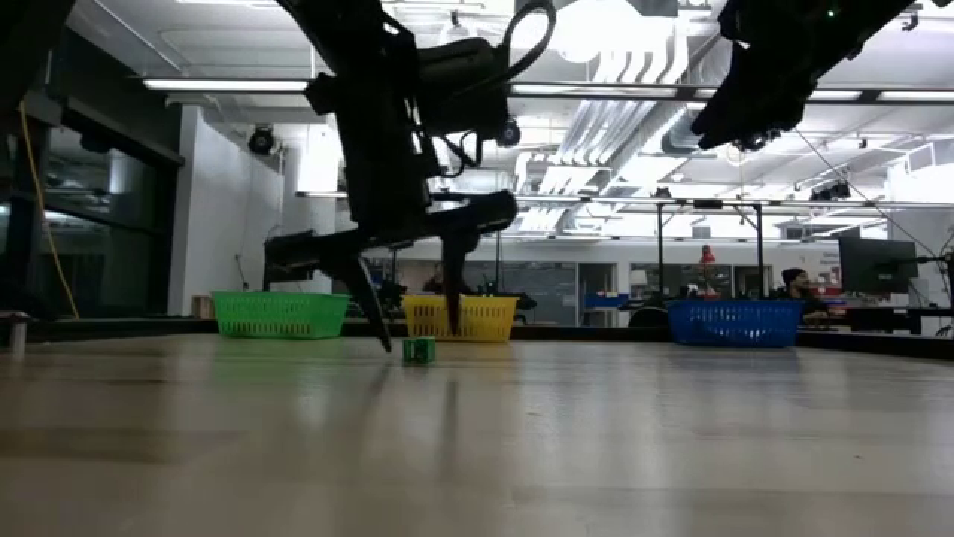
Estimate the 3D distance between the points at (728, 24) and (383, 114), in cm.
35.0
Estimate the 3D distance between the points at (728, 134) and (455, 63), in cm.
29.7
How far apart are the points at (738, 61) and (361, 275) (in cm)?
36.9
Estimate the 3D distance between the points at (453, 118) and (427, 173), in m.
0.092
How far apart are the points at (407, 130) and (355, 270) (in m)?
0.116
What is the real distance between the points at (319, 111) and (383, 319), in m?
0.183
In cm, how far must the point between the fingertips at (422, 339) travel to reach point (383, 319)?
3.2
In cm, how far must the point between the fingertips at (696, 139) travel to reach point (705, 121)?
3.5
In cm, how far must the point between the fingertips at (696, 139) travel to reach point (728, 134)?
3.7
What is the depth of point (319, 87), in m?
0.375
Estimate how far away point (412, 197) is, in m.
0.304
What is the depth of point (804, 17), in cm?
41.8
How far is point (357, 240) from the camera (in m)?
0.368
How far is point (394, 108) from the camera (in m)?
0.369
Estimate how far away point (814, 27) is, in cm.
41.1
